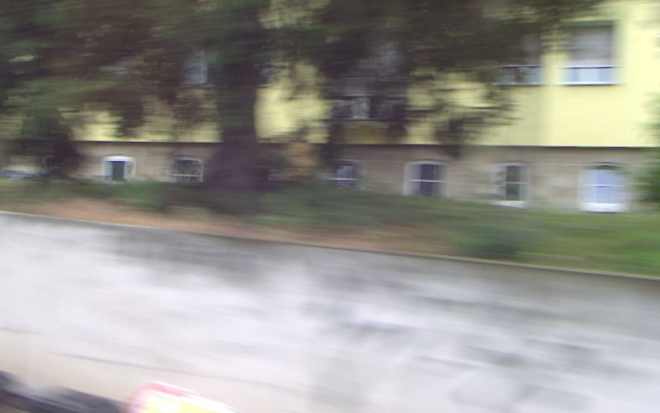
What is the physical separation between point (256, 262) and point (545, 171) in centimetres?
1236

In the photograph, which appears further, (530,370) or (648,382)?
(530,370)

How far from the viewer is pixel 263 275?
182 inches

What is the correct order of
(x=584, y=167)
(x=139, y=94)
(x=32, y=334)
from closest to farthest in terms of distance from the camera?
(x=32, y=334) → (x=139, y=94) → (x=584, y=167)

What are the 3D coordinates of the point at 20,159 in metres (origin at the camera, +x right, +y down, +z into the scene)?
(-3.02, -0.43, 6.76)

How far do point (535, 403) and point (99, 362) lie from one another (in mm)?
3336

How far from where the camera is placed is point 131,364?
16.7ft

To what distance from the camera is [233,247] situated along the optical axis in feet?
15.7

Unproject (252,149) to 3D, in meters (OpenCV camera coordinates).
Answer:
(-1.09, -0.76, 9.81)

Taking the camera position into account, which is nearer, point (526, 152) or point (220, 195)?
point (526, 152)

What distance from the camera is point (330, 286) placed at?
4364 millimetres

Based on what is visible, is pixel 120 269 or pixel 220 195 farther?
pixel 220 195

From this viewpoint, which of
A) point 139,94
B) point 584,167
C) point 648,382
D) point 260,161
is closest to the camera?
point 648,382

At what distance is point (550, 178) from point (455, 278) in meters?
12.5

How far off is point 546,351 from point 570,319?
0.21m

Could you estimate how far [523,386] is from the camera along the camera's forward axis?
144 inches

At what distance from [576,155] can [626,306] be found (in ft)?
42.3

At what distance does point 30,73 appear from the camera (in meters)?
6.62

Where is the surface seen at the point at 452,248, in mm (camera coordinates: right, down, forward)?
(1072, 360, 6092)

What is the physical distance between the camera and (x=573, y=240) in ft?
20.6

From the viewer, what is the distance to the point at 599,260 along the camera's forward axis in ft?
19.0

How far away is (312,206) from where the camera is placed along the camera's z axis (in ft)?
25.8

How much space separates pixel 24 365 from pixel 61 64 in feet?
8.70
